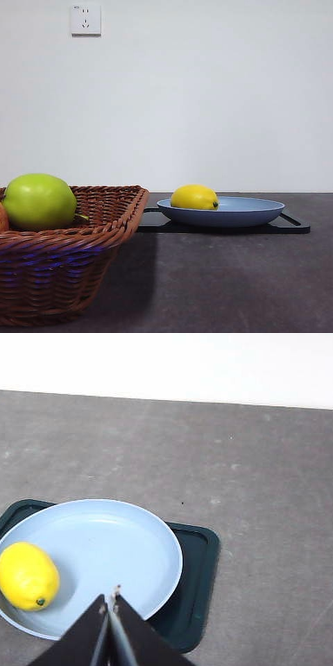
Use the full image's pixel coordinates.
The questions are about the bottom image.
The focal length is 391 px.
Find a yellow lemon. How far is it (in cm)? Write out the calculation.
Location: (28, 576)
Opposite edges: (2, 552), (51, 601)
Size in pixels = sqrt((51 - 2)^2 + (601 - 552)^2) = 69 px
Physical size ≈ 6.7 cm
Distance = focal length * physical size / size in pixels = 391 * 6.7 / 69 = 38.0 cm
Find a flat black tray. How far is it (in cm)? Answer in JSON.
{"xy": [193, 583], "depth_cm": 40.0}
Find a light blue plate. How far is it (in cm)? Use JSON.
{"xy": [111, 544], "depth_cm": 44.1}
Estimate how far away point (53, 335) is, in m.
0.72
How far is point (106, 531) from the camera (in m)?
0.46
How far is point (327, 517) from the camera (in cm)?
46.5
